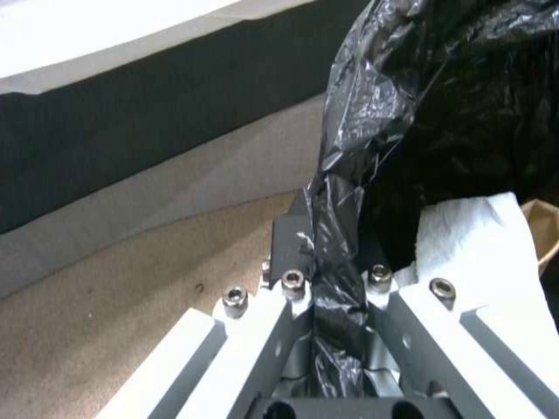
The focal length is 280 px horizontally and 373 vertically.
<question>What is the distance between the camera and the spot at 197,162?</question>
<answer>48 cm</answer>
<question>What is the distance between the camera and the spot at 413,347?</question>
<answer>8 cm</answer>
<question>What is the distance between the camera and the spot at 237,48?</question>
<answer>36 cm</answer>
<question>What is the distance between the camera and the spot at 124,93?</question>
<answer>31 cm</answer>
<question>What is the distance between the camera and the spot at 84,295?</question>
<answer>49 cm</answer>
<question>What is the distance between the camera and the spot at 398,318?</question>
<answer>8 cm</answer>
